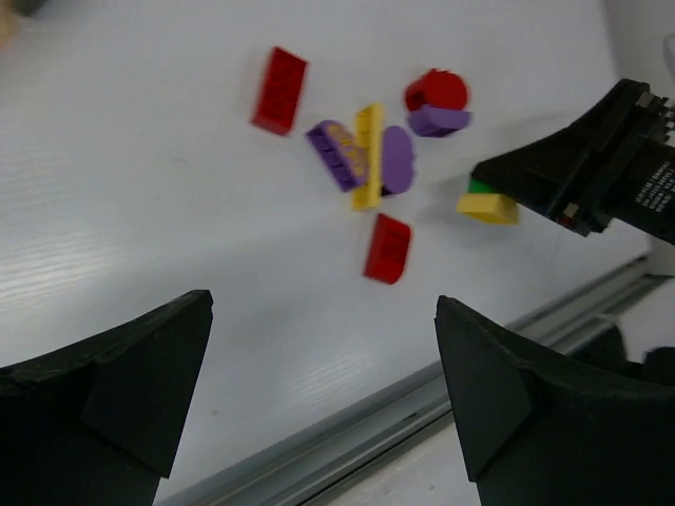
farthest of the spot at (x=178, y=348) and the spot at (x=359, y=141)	the spot at (x=359, y=141)
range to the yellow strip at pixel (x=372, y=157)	14 inches
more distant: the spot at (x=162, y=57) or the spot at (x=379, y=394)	the spot at (x=379, y=394)
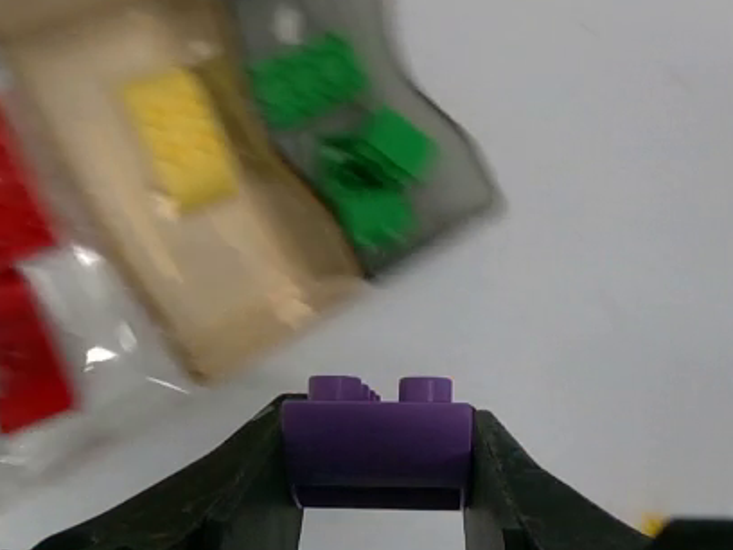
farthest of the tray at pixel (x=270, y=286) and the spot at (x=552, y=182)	the spot at (x=552, y=182)
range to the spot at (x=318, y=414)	5 inches
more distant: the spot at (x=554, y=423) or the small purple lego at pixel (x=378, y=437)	the spot at (x=554, y=423)
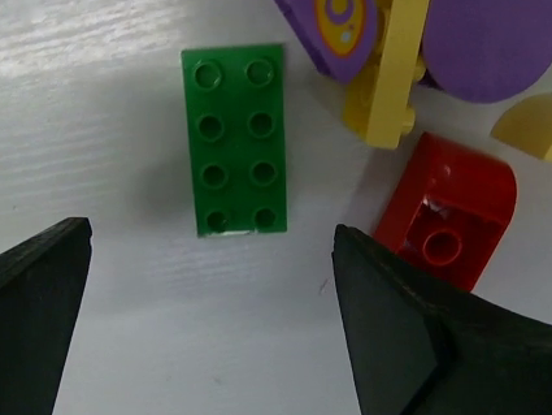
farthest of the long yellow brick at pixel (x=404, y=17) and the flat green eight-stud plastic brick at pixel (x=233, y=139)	the flat green eight-stud plastic brick
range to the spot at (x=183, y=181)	7 inches
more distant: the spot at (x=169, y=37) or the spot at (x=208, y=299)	the spot at (x=208, y=299)
